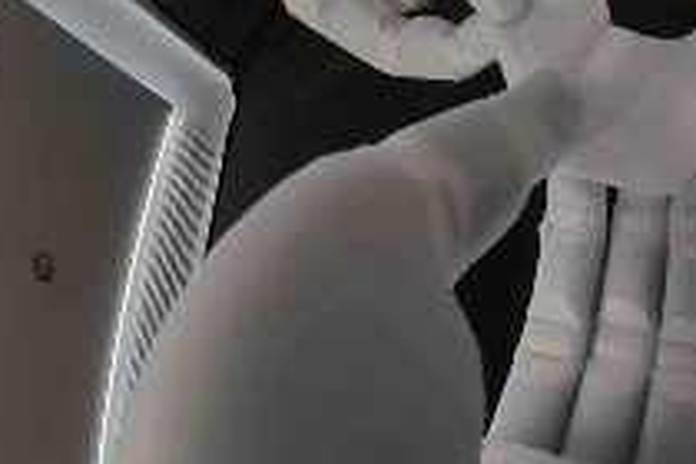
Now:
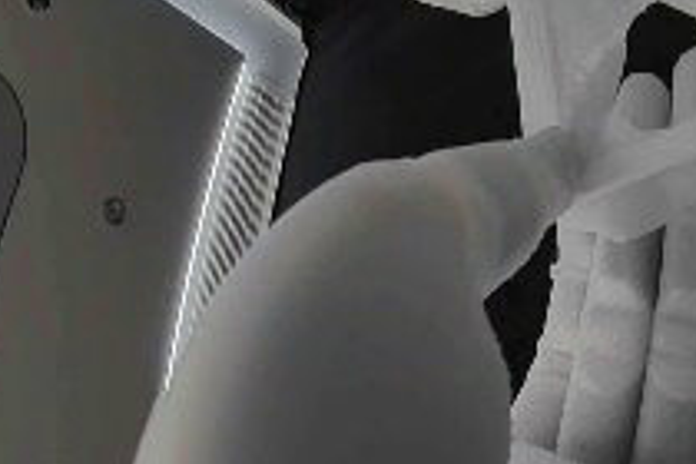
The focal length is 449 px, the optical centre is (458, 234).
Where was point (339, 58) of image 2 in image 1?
[269, 106]
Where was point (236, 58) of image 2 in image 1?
[164, 108]
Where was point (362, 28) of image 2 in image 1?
[289, 78]
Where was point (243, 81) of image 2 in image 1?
[170, 134]
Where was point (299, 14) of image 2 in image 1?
[229, 64]
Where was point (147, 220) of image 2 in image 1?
[76, 276]
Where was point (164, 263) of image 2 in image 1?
[94, 320]
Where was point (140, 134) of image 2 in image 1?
[69, 187]
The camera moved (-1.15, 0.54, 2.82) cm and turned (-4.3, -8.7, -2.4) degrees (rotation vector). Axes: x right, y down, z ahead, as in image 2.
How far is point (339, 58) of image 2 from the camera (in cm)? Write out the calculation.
In image 1: (269, 106)
Lens distortion: too large to triangulate
Estimated depth: about 129.7 cm
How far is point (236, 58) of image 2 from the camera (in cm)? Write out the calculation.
In image 1: (164, 108)
Lens distortion: too large to triangulate
Estimated depth: about 130.0 cm
